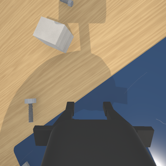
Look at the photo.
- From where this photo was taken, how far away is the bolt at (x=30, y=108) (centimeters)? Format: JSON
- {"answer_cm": 21}
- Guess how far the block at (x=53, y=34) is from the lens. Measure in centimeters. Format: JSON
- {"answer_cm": 18}
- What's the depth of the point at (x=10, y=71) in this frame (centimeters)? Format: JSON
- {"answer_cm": 24}
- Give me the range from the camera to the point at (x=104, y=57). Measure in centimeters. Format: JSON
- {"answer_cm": 20}
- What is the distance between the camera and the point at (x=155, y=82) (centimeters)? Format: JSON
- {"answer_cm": 17}
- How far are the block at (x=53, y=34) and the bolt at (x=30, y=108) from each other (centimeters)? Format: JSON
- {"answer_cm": 13}
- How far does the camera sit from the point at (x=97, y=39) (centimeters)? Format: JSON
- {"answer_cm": 20}
